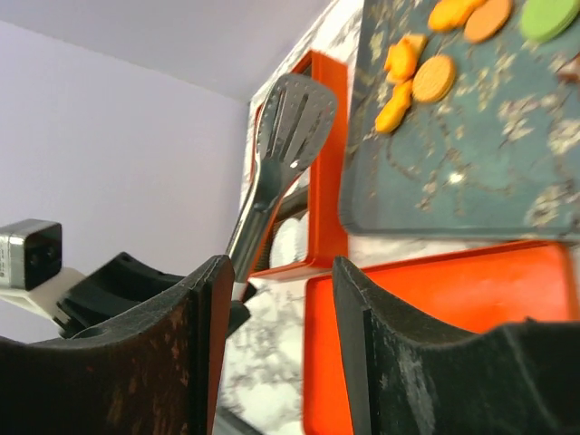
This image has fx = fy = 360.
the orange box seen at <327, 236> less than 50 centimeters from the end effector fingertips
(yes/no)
yes
